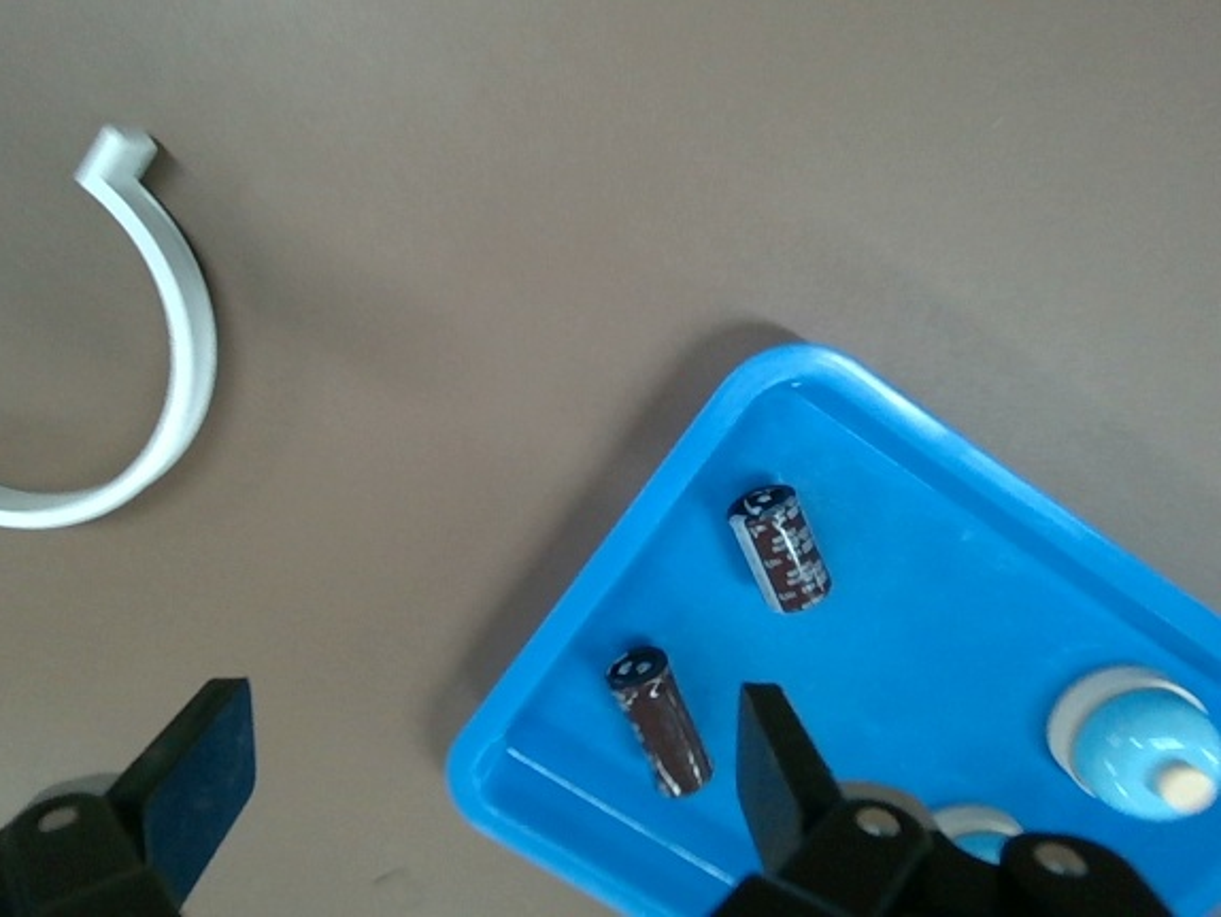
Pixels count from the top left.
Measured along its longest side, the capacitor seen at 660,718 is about 7 centimeters.
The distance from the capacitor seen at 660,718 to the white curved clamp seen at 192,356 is 25 centimeters.
